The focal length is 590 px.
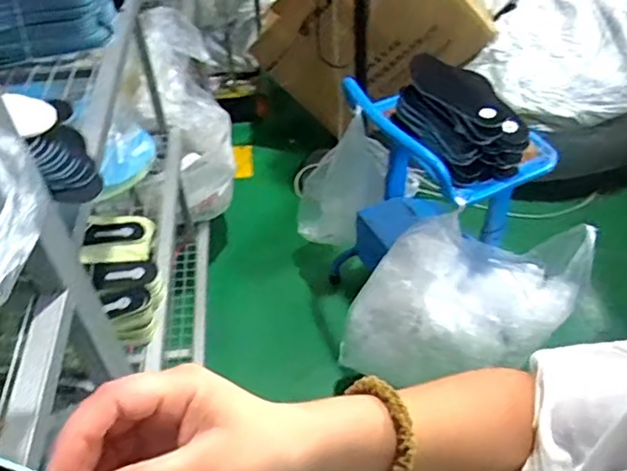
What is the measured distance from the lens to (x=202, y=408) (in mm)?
262

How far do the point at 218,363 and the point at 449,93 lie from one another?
1011 mm

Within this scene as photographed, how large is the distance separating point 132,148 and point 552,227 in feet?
4.571

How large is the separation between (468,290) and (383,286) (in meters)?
0.170

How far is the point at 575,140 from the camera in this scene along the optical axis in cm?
172.0

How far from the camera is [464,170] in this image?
112.2 cm

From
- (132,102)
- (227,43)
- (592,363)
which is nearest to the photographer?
(592,363)

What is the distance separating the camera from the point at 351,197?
1.514 metres

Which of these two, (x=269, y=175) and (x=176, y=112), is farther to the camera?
(x=269, y=175)

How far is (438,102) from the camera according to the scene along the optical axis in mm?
1111

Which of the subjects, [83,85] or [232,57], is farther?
[232,57]

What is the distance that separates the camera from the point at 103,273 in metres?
0.967

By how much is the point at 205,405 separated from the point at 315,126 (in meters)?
1.946

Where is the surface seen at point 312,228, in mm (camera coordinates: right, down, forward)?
(-3, -19, 1611)

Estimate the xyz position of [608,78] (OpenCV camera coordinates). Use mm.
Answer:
(835, -444, 1661)

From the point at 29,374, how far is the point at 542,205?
1707 millimetres

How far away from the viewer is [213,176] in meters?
1.596

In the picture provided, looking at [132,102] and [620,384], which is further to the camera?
[132,102]

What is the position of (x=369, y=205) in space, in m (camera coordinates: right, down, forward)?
(0.144, -0.077, 1.523)

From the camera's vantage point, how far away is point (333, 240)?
5.320 ft

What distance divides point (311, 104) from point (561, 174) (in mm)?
837

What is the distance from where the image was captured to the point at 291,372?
1701mm

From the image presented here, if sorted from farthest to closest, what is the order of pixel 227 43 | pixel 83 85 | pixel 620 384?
pixel 227 43 → pixel 83 85 → pixel 620 384
